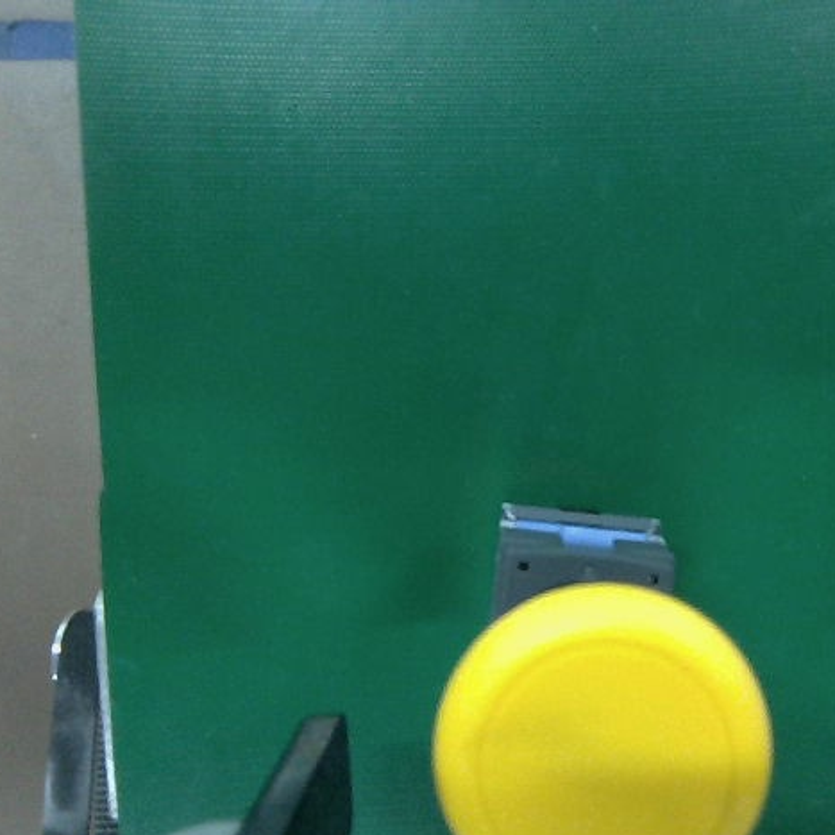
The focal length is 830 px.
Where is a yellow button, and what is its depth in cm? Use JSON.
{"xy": [605, 719], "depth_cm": 13.3}
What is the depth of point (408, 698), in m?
0.17
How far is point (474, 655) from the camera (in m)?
0.14
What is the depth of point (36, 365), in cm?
22.9
